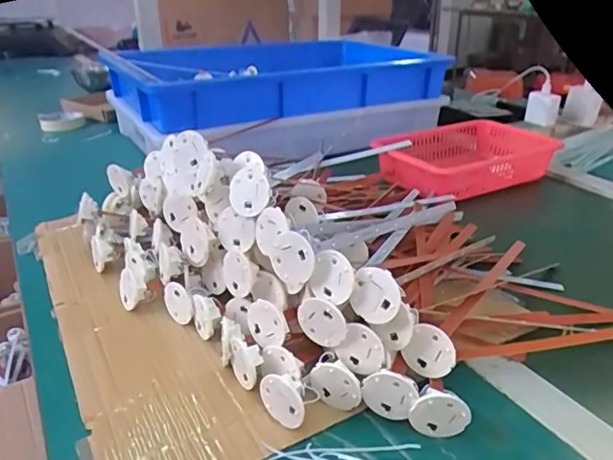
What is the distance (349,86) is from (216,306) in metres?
0.511

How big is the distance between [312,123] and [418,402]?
1.735 feet

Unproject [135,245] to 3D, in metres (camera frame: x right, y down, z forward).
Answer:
(-0.172, 0.015, 0.518)

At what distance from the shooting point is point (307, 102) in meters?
0.812

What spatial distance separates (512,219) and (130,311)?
512 millimetres

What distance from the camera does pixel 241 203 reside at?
40.5 centimetres

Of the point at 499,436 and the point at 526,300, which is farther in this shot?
the point at 526,300

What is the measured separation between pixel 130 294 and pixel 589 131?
79.9 cm

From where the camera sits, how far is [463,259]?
51.3cm

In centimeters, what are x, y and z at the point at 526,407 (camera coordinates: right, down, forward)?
(15.9, 12.8, 37.3)

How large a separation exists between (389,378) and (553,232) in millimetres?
474

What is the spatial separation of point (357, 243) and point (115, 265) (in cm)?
25.2

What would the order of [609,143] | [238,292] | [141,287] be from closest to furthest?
[238,292] < [141,287] < [609,143]

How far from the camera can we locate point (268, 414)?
365mm

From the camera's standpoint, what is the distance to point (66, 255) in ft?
1.822

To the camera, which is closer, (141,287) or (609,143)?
(141,287)

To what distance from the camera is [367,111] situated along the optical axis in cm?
83.9

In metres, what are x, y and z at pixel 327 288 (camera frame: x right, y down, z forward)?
(0.015, 0.041, 0.363)

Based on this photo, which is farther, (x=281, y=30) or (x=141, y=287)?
(x=281, y=30)

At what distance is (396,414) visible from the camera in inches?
13.76

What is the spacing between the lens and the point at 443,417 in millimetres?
339

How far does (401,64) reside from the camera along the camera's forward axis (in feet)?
2.851

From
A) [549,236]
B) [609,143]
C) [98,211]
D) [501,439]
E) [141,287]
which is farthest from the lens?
[609,143]
